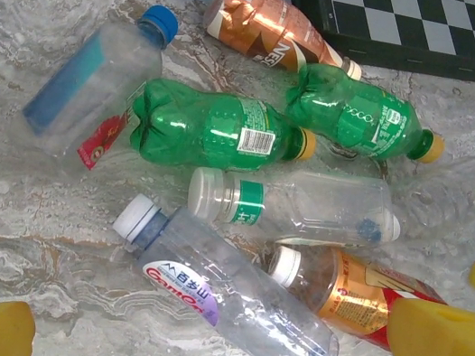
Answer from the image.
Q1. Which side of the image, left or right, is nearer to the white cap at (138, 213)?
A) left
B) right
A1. A)

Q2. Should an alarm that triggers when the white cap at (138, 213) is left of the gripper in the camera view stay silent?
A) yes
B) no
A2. B)

